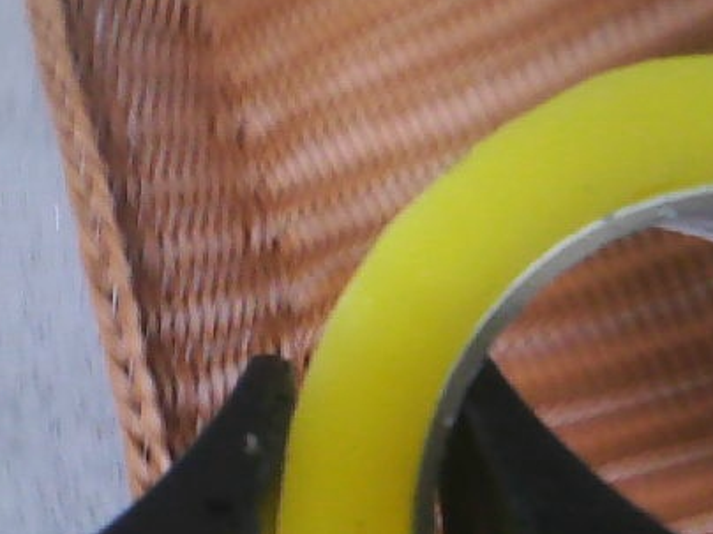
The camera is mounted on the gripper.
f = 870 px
> Are the camera and the yellow tape at [509, 215] separated by more than 0.04 m?
yes
> Work out how far the brown wicker basket at [334, 22] is from the camera's viewpoint.
Close to 0.296 m.
> what depth is the surface at [533, 453] at
Roughly 0.084 m from the viewpoint.
> closer one? the surface at [343, 97] / the surface at [152, 390]
Pretty sure it's the surface at [152, 390].
